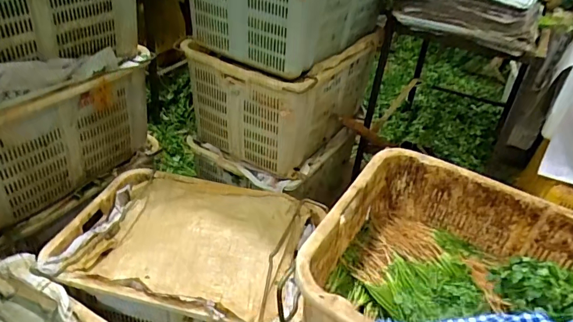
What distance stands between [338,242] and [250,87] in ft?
1.86

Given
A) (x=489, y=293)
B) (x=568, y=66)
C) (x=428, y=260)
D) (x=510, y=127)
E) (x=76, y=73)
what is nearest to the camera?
(x=489, y=293)

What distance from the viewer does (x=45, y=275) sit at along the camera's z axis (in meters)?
1.00

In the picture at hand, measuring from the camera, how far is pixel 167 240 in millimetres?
1170

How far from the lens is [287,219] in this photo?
4.277ft

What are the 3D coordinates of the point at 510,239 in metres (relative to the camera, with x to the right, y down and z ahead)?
(0.488, 0.170, 0.928)

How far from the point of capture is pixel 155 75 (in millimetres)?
2057

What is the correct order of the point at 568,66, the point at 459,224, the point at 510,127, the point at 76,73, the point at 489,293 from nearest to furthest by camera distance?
the point at 489,293, the point at 459,224, the point at 76,73, the point at 568,66, the point at 510,127

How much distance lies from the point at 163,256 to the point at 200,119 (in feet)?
1.70

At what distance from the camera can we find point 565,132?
4.356 ft

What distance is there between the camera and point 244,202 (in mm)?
1292

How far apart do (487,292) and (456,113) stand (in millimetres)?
1833

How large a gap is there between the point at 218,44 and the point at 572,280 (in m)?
1.04

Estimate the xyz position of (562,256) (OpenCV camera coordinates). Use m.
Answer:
(0.572, 0.199, 0.886)

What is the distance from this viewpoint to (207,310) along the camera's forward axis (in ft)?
3.10

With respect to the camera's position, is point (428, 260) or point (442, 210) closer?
point (428, 260)

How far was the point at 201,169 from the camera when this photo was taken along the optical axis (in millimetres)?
1568

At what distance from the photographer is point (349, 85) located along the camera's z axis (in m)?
1.57

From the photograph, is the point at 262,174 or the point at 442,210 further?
the point at 262,174

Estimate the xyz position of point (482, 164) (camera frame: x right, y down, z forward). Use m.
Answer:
(1.004, 0.016, 2.188)

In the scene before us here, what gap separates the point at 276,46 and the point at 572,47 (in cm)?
107.3

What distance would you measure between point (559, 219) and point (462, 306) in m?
0.27

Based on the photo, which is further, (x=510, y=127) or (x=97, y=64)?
(x=510, y=127)
